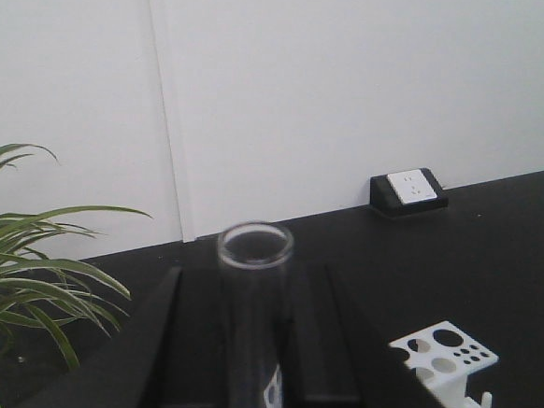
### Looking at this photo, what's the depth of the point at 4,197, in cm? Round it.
The camera is 81 cm from the point at 4,197.

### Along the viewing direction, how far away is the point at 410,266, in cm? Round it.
83 cm.

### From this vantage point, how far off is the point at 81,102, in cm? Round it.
The camera is 80 cm from the point at 81,102.

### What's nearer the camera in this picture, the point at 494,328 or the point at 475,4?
The closer one is the point at 494,328.

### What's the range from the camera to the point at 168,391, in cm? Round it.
Looks like 8 cm.

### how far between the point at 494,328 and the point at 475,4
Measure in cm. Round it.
My estimate is 69 cm.

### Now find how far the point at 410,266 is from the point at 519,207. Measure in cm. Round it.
My estimate is 36 cm.

